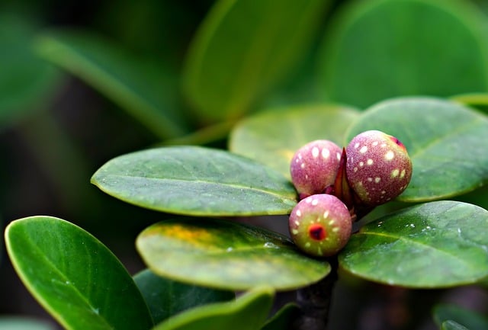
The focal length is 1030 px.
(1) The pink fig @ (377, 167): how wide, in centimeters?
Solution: 1.2 centimeters
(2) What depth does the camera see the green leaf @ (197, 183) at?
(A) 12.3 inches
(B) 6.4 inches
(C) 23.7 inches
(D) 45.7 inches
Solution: (B)
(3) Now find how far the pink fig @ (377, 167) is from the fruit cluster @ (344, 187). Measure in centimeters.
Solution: 0.7 centimeters
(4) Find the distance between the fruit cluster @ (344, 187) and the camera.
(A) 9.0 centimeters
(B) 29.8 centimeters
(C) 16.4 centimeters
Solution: (C)
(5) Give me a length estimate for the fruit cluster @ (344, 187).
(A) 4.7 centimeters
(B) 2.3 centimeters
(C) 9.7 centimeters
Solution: (B)
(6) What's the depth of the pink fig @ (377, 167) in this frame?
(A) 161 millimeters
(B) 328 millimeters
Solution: (A)
